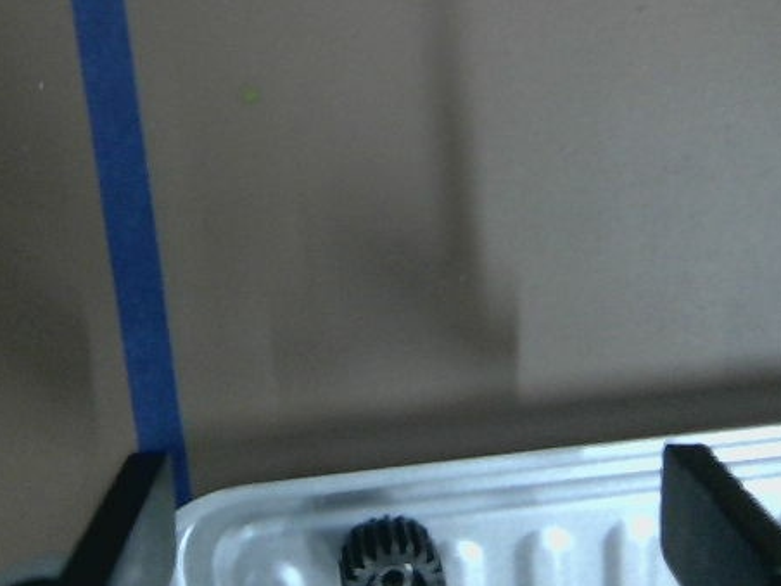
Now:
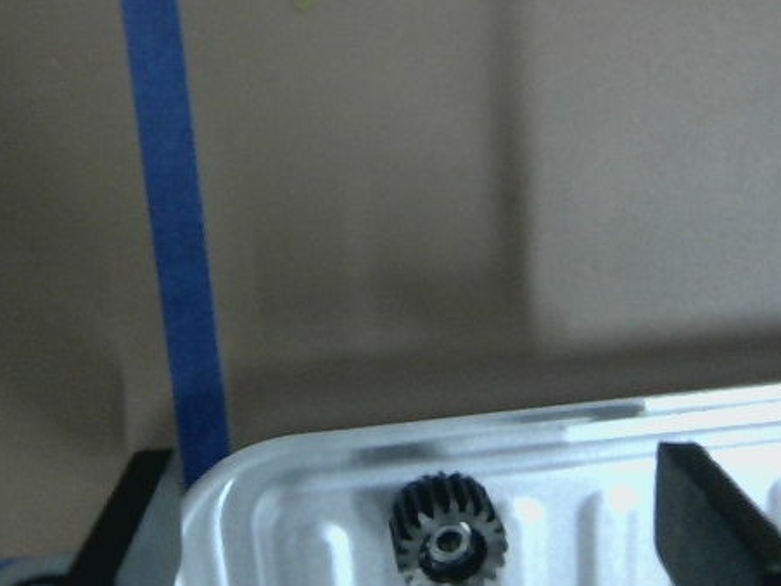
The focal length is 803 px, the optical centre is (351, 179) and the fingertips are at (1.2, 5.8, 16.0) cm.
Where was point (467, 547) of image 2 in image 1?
[410, 585]
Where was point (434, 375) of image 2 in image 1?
[381, 428]
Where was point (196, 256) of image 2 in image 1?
[157, 320]
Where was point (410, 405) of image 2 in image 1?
[359, 457]
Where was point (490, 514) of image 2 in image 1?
[429, 555]
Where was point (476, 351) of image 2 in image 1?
[420, 406]
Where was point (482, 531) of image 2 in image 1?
[422, 571]
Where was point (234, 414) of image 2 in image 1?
[194, 467]
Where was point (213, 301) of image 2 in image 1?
[173, 360]
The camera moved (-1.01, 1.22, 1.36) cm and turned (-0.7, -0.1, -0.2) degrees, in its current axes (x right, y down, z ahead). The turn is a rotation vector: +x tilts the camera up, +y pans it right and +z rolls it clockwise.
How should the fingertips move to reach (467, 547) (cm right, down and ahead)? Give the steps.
Same point in image 1: (410, 585)
Lens distortion: small
Without the rotation = (410, 585) rotated by (0.7, 0.1, 0.2) degrees = (410, 573)
Parallax in x = 410 - 467 = -57 px
Pixels from centre = 410 - 351 = 59 px
Depth = (focal length · move right - pixels from centre · move ahead) / parallax = (803 · (-1.01) - 59 · 1.36) / (-57) = (-811.03 - 80.24) / (-57) = -891.27 / (-57) = 15.6 cm
Right of the camera = (x - centre x) · depth / focal length = (467 - 351) · 15.6 / 803 = 2.3 cm
Down from the camera = (y - centre y) · depth / focal length = (547 - 179) · 15.6 / 803 = 7.1 cm
From the fingertips = (right, down, depth) - fingertips = (2.3, 7.1, 15.6) - (1.2, 5.8, 16.0) = (1.1, 1.3, -0.4) cm
Between the fingers? maybe
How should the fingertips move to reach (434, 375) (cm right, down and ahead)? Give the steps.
Same point in image 1: (381, 428)
Lens distortion: small
Without the rotation = (381, 428) rotated by (0.7, 0.1, 0.2) degrees = (381, 417)
Parallax in x = 381 - 434 = -53 px
Pixels from centre = 381 - 351 = 30 px
Depth = (focal length · move right - pixels from centre · move ahead) / parallax = (803 · (-1.01) - 30 · 1.36) / (-53) = (-811.03 - 40.8) / (-53) = -851.83 / (-53) = 16.1 cm
Right of the camera = (x - centre x) · depth / focal length = (434 - 351) · 16.1 / 803 = 1.7 cm
Down from the camera = (y - centre y) · depth / focal length = (375 - 179) · 16.1 / 803 = 3.9 cm
From the fingertips = (right, down, depth) - fingertips = (1.7, 3.9, 16.1) - (1.2, 5.8, 16.0) = (0.5, -1.9, 0.1) cm
Between the fingers? no
